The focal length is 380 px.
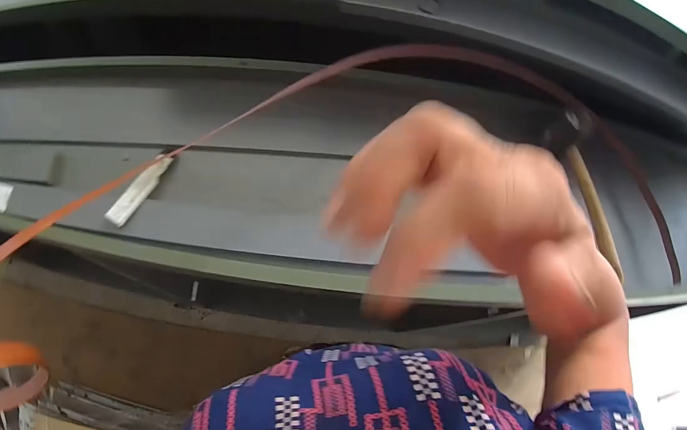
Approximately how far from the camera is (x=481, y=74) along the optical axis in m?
0.458

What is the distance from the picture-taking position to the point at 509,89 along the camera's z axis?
47.2 cm

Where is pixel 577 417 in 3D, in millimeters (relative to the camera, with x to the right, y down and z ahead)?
(166, 138, 197)

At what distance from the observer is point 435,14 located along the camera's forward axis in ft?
1.266

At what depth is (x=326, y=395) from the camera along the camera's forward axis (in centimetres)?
26.8

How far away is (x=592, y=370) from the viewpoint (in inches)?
9.01

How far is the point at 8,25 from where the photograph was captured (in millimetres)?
665

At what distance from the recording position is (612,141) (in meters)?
0.503

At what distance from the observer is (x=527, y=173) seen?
116 mm

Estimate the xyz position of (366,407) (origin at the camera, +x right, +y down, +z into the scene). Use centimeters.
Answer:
(2.1, 13.8, 24.8)

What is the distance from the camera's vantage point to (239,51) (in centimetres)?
64.3
